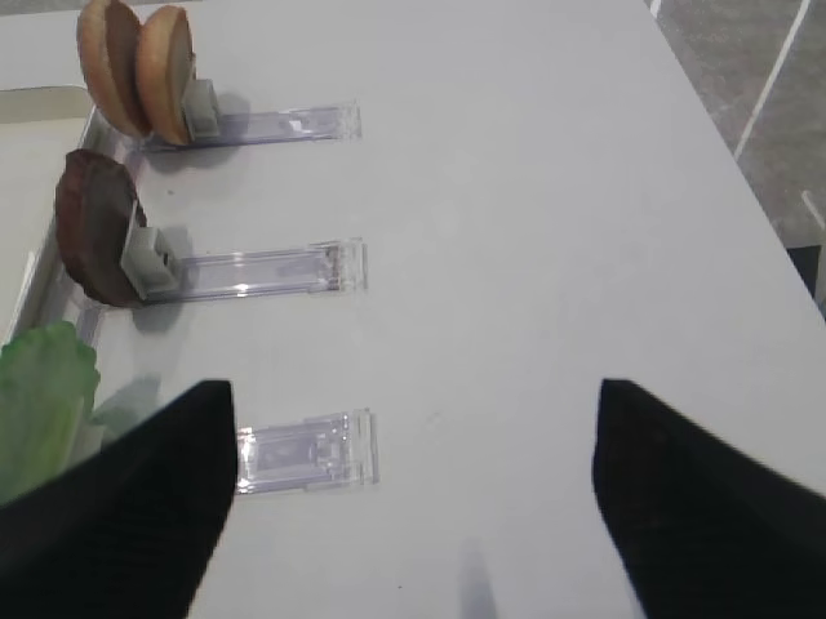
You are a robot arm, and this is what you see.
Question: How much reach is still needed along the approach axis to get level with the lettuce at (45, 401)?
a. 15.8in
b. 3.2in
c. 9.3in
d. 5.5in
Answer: d

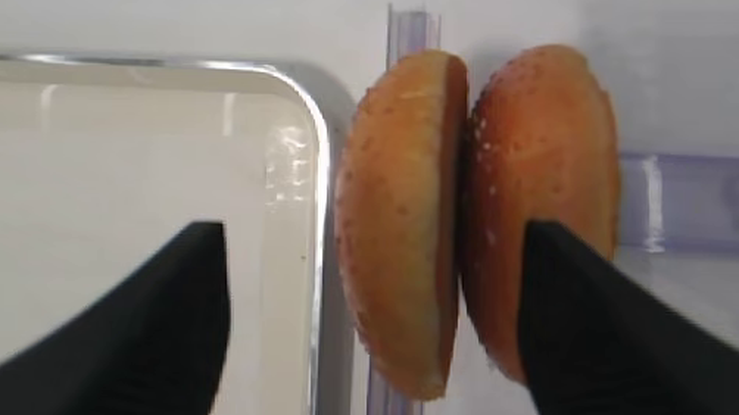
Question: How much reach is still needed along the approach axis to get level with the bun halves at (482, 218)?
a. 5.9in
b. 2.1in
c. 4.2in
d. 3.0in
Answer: b

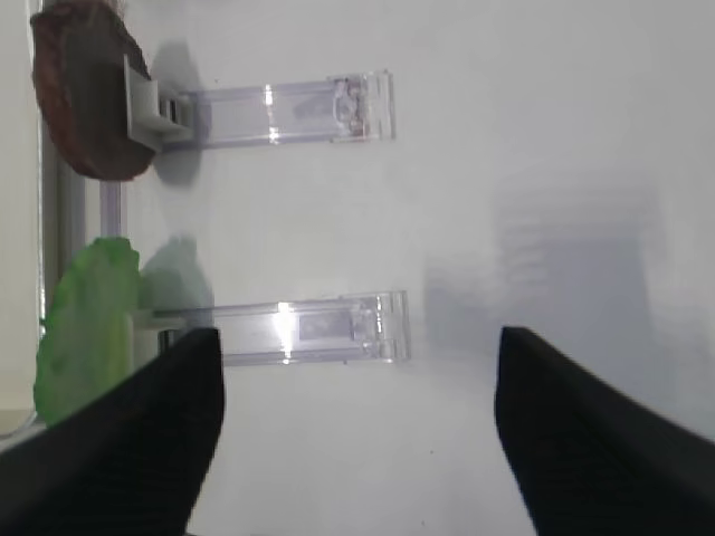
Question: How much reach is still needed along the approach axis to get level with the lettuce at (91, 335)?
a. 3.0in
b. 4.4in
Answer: b

